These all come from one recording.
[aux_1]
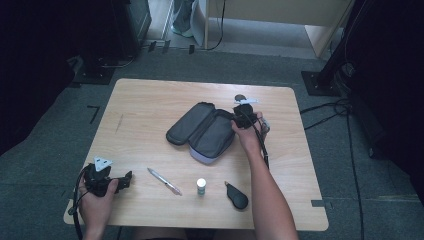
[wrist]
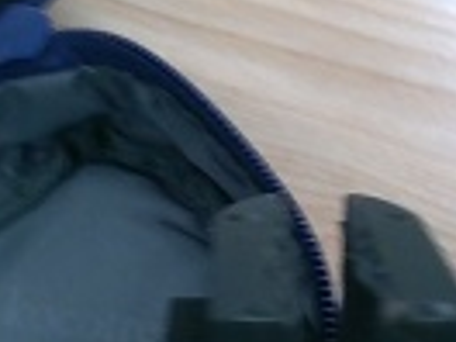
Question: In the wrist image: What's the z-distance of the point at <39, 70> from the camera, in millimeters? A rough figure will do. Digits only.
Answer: 181

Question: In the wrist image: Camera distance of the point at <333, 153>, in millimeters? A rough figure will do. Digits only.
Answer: 183

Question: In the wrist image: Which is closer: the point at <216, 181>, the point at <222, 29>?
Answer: point at <216, 181>

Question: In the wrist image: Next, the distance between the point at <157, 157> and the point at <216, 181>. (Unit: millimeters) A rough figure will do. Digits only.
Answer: 17

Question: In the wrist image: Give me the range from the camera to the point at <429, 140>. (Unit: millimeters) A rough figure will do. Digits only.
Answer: 184

